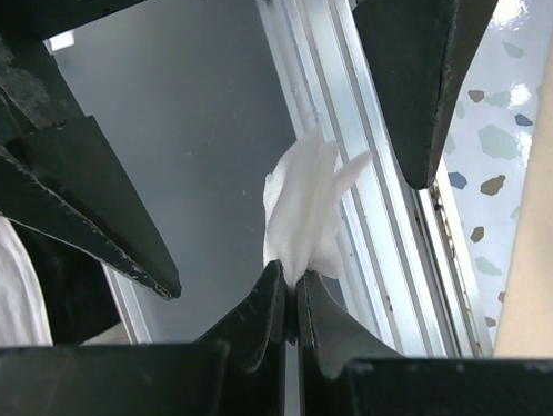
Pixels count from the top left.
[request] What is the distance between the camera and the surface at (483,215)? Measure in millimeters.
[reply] Looks like 310 mm.
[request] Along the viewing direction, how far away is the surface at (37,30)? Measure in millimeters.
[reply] Estimated at 114 mm.
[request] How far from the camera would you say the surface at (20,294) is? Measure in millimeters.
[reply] It's about 906 mm away.
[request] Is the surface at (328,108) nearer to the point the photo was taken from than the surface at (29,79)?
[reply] no
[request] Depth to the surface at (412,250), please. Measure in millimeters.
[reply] Approximately 354 mm.
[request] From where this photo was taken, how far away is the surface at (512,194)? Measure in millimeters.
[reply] Roughly 293 mm from the viewpoint.
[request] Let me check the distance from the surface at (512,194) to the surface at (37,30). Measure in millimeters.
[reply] Roughly 289 mm.
